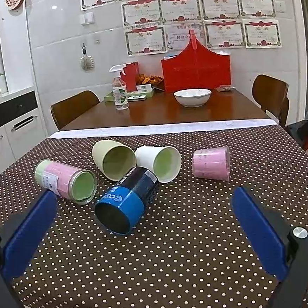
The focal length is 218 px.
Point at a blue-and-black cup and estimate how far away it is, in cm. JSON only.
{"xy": [128, 200], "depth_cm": 30.4}
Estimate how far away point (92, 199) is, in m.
0.407
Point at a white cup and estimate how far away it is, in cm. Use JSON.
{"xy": [159, 162], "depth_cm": 44.3}
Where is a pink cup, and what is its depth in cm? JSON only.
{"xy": [211, 162], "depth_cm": 39.0}
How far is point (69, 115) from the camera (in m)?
1.100
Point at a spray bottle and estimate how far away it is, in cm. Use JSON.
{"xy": [120, 94], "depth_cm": 104.6}
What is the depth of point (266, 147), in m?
0.501
